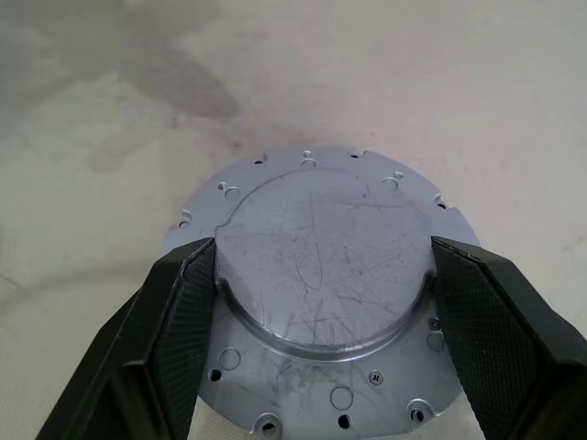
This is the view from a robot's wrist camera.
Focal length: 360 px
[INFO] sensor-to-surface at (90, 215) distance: 140 millimeters.
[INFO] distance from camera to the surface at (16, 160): 155 millimeters.
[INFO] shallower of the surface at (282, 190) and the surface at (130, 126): The surface at (282, 190).
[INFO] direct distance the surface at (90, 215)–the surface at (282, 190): 80 millimeters.
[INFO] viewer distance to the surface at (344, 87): 180 millimeters.
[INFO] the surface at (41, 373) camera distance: 108 millimeters.
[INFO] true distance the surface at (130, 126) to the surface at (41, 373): 107 millimeters.
